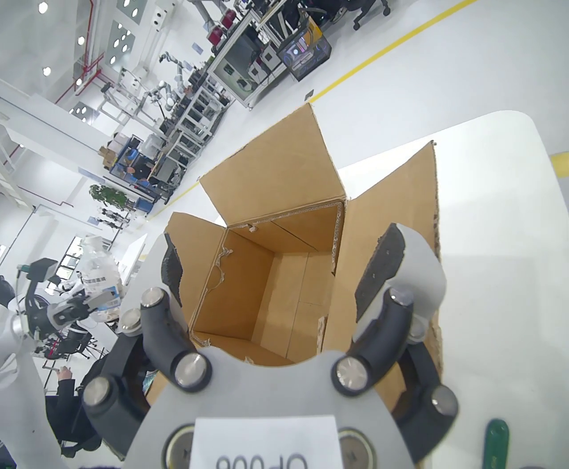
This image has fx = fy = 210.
(1) What distance is point 385,93 from the camera at in m? A rough figure will do. Return JSON.
Solution: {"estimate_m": 1.4}
(2) What distance is the potted plant at 100,191 from the camera at in m? A rough figure will do. Return JSON.
Solution: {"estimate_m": 5.0}
(3) What distance is point 379,170 from the camera at in m? A rough figure will do. Return JSON.
Solution: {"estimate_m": 0.4}
